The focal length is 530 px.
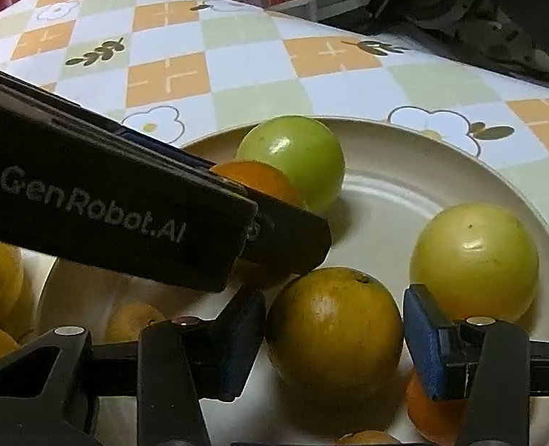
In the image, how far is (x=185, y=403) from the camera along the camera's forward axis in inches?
2.89

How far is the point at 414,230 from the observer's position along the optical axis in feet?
0.719

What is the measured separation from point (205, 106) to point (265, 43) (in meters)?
0.080

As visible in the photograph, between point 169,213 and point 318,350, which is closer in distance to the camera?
point 169,213

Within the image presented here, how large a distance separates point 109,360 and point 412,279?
119mm

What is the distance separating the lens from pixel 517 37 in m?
1.115

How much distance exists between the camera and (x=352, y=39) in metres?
0.359

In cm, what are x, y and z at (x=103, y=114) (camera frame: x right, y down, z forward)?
(-10.8, -6.6, 32.1)

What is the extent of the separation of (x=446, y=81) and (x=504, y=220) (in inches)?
6.60

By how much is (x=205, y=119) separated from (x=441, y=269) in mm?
181

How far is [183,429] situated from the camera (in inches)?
2.64

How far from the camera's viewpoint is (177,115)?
0.309m

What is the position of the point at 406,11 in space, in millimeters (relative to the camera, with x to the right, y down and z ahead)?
(313, -511, 1197)

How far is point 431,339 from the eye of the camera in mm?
108

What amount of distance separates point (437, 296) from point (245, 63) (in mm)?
228

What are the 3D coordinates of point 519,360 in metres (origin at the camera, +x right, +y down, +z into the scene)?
(0.039, 0.023, 0.079)

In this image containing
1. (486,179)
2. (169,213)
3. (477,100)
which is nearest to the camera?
(169,213)

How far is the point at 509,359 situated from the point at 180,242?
59 mm

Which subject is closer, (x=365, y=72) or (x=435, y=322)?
(x=435, y=322)

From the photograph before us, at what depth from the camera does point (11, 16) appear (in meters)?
0.467

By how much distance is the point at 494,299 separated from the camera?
160 millimetres

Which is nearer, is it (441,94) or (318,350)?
(318,350)

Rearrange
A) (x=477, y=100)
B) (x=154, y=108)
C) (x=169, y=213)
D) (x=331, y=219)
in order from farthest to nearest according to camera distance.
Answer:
1. (x=154, y=108)
2. (x=477, y=100)
3. (x=331, y=219)
4. (x=169, y=213)
